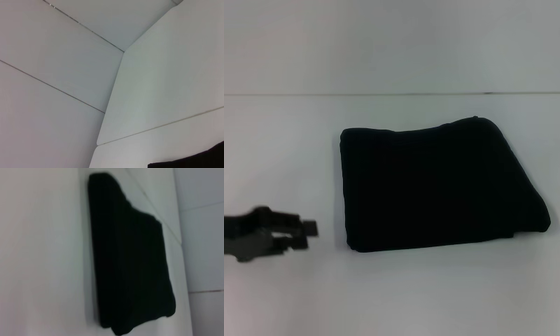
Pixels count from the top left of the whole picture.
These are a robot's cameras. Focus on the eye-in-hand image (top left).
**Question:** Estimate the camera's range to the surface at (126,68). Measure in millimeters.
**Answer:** The camera is 1094 millimeters from the surface at (126,68).

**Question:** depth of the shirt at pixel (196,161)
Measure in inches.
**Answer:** It's about 17.3 inches away.

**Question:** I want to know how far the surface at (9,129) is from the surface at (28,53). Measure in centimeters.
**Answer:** It's about 34.6 centimeters.

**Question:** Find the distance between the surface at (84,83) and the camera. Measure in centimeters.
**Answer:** Estimated at 107.6 centimeters.

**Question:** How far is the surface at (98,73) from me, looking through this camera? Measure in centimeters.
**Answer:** Somewhere near 113.4 centimeters.

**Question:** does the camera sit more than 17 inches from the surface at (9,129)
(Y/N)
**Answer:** Y

